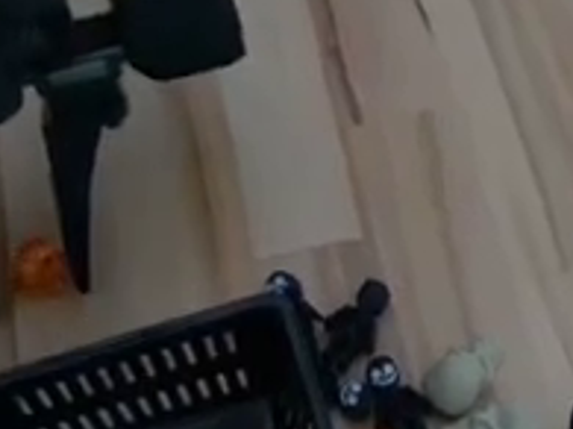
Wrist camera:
Query: What's the camera depth reading for point (274, 401)?
Result: 328 mm
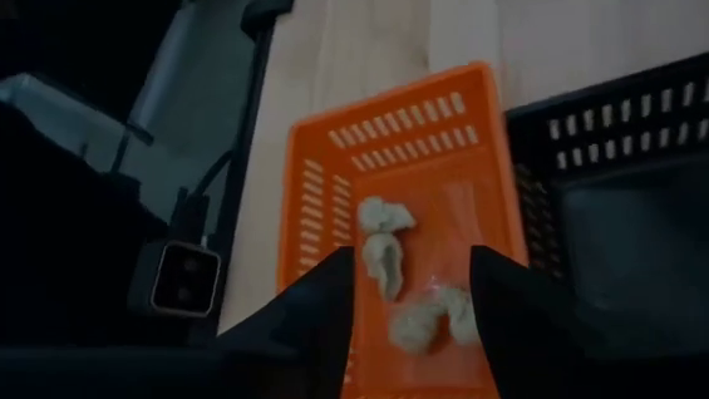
Query: What's the camera depth reading for point (275, 351)?
Result: 55 mm
